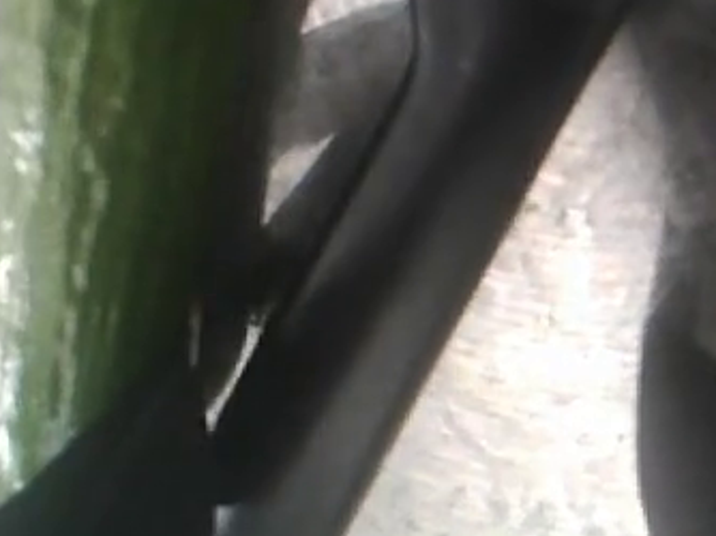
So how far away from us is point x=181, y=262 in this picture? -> 4.7 in.
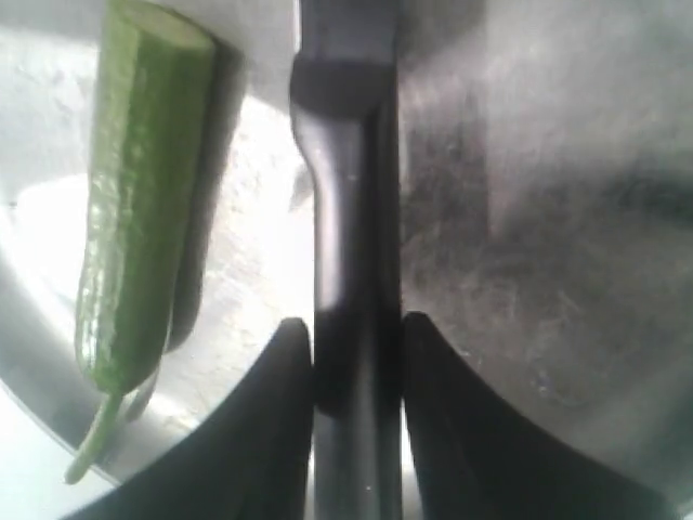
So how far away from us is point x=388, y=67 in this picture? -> 4.1 in.
